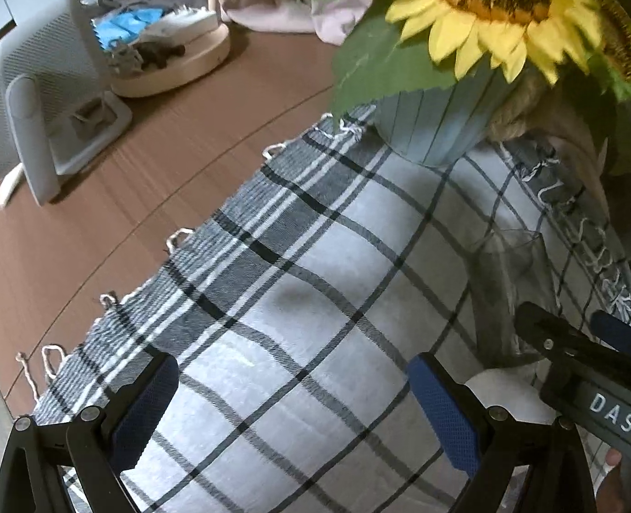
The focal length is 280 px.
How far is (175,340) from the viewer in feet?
0.552

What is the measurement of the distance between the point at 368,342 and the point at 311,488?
11.2 cm

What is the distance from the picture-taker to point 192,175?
22.1cm

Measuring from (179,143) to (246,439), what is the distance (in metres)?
0.259

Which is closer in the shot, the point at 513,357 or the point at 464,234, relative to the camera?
the point at 513,357

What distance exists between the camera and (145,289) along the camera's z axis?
0.591 ft

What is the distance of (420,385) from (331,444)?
0.103 meters

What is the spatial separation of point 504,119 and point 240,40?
14.28 inches

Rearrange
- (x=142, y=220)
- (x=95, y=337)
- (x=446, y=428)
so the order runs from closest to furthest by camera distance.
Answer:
(x=446, y=428), (x=95, y=337), (x=142, y=220)

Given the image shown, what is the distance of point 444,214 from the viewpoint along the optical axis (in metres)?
0.227

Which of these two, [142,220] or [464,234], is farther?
[464,234]

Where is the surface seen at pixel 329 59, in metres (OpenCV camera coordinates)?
(0.024, -0.261, 0.307)

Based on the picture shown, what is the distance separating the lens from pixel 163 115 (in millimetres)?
246

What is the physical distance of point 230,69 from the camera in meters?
0.282

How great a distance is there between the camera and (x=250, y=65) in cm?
28.8

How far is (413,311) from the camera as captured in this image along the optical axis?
0.194 m

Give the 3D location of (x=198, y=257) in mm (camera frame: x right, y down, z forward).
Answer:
(-84, 0, 190)

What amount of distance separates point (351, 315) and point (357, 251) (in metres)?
0.047

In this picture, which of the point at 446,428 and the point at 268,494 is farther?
the point at 268,494

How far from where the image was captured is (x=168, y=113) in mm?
248

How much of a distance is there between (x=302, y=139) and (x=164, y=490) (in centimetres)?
31.0

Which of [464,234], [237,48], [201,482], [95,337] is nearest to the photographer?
[201,482]

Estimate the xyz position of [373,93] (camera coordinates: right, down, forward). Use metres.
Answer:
(0.026, -0.070, 0.105)
